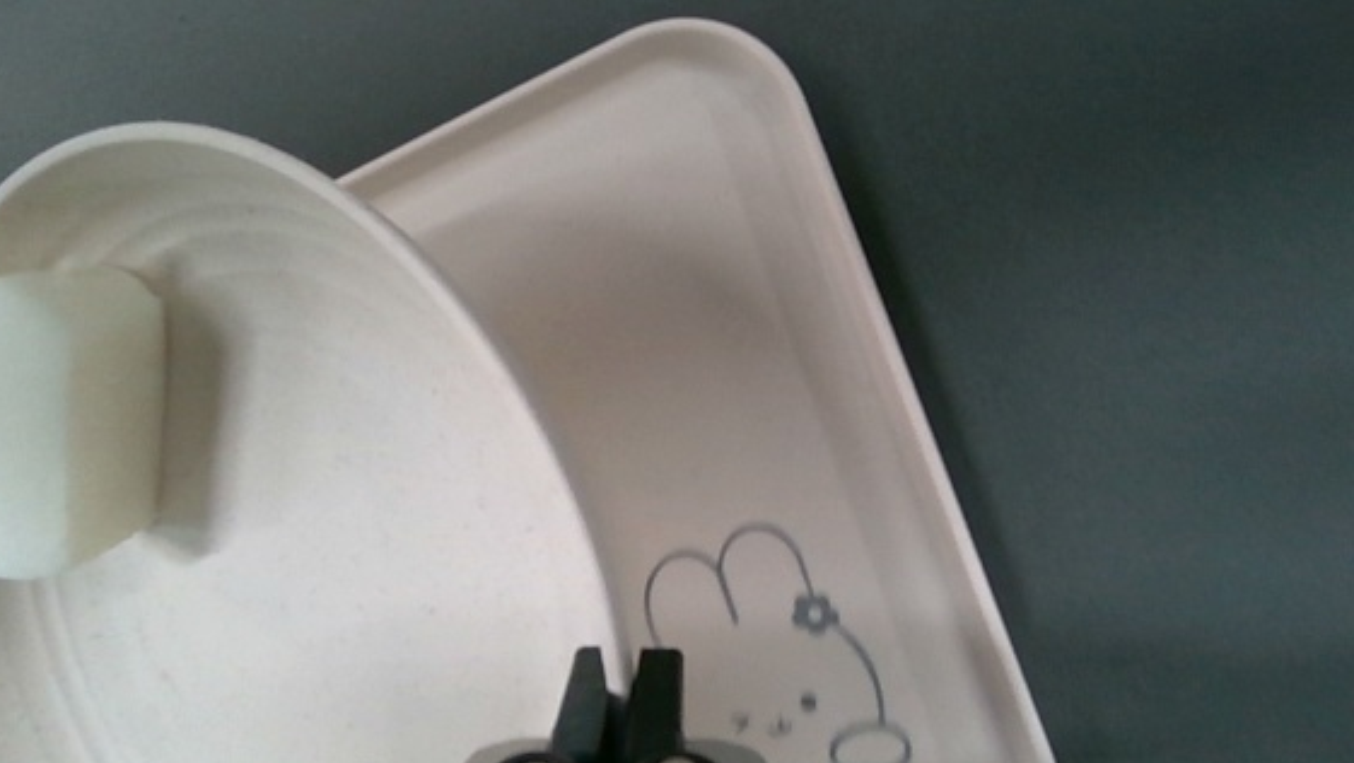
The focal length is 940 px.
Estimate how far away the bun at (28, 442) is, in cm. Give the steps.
Actual size ≈ 6.1 cm
Endpoints: (28, 271), (28, 578)
Size in the image = 578 − 271 = 307 px
Distance = focal length × actual size / size in the image = 940 × 6.1 / 307 = 18.7 cm
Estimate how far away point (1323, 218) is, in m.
0.19
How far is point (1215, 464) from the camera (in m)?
0.20
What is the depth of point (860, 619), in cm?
21.6
